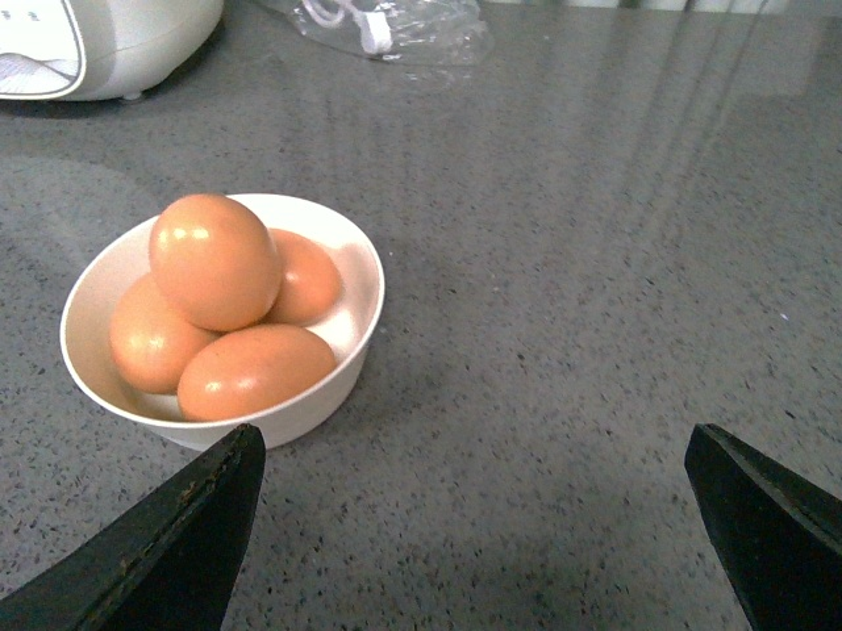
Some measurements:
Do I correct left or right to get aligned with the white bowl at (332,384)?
left
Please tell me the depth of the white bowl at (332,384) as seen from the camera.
0.179 m
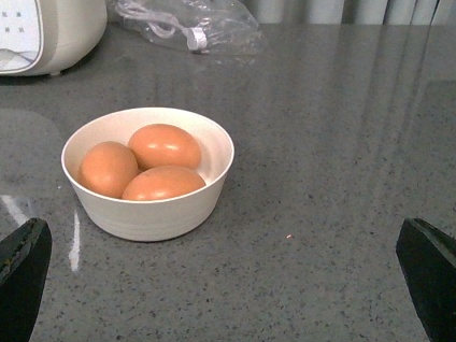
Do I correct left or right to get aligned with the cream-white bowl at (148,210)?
left
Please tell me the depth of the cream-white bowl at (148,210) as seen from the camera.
0.255 m
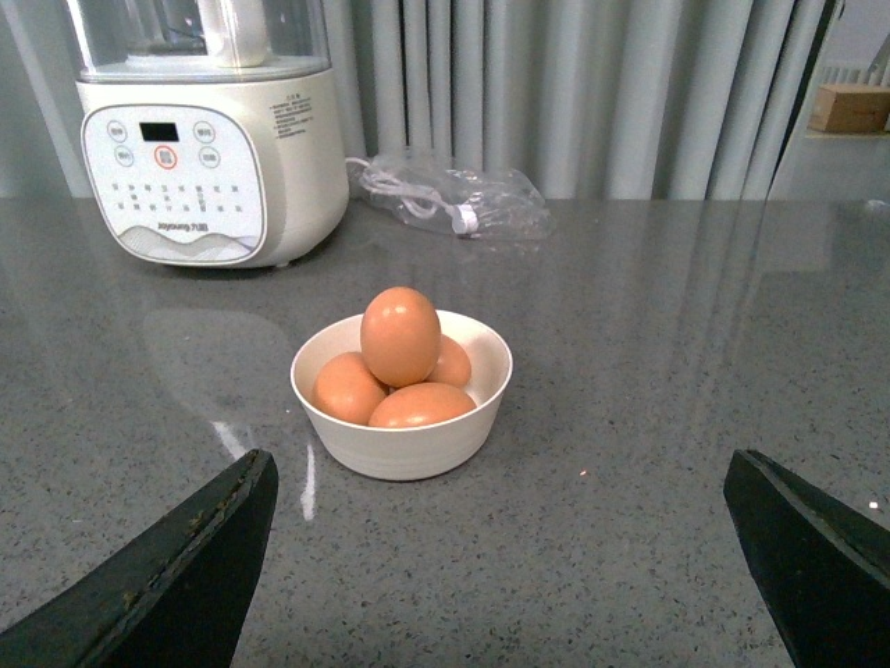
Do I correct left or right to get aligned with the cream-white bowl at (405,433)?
left
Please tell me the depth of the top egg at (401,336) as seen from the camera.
0.277 m
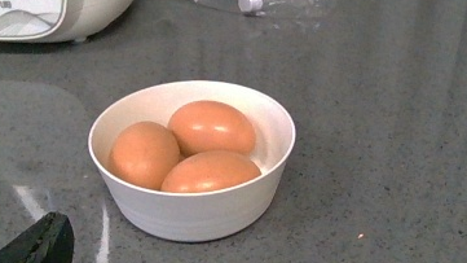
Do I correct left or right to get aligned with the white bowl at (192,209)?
left
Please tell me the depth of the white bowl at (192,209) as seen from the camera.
0.258 m
